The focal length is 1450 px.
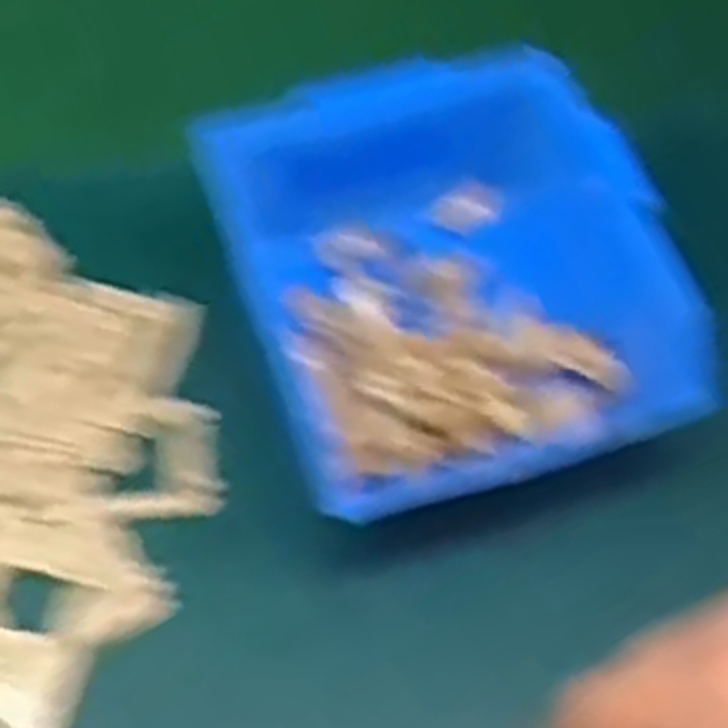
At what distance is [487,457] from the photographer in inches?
17.51

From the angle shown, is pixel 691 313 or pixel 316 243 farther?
pixel 316 243

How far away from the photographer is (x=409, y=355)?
474 millimetres

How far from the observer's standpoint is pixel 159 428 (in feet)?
1.542

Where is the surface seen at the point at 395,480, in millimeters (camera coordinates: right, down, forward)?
(10, 35, 445)

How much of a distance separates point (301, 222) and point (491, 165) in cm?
6.8

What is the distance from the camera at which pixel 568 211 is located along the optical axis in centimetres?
48.4

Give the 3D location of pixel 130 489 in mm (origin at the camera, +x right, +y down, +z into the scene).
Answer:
(-72, 38, 458)

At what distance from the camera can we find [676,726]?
345mm

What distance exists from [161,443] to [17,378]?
0.054m

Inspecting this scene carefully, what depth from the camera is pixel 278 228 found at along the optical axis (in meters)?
0.482

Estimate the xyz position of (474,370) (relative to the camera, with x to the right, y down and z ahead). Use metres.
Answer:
(0.036, 0.002, 0.469)

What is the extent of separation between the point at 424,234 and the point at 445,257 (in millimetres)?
12

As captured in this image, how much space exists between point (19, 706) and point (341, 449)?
11.9 cm

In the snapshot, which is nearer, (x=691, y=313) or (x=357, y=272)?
(x=691, y=313)

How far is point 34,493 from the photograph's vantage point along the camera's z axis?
0.457 meters

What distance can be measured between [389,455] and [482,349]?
50 millimetres

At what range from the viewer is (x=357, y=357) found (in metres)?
0.474

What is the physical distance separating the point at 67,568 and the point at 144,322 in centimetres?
8.9

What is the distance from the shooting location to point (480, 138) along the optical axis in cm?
49.4
